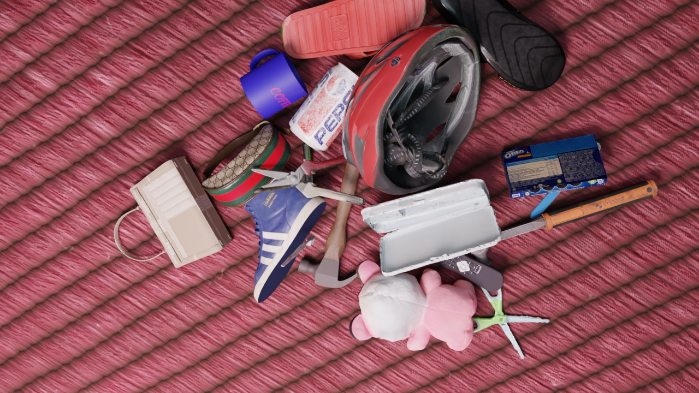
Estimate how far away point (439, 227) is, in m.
0.760
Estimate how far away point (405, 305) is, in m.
0.808
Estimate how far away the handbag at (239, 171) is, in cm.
83.7
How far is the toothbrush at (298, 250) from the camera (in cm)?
79.5
